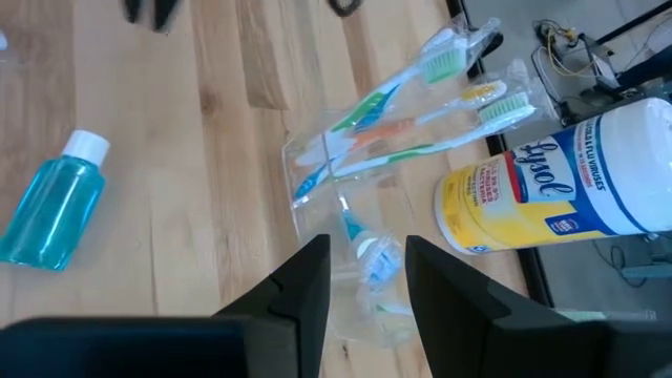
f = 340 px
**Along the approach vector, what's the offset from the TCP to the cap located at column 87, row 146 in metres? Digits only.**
0.125

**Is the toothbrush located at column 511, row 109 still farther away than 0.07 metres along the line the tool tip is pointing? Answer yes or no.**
yes

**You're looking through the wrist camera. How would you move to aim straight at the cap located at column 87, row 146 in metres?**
0.176 left; 0.004 up

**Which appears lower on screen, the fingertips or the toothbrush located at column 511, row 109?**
the fingertips

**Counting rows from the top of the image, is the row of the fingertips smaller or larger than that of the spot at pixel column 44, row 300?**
smaller

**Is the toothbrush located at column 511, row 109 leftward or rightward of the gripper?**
right

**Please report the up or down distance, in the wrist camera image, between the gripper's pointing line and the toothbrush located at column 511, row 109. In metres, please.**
0.028 up

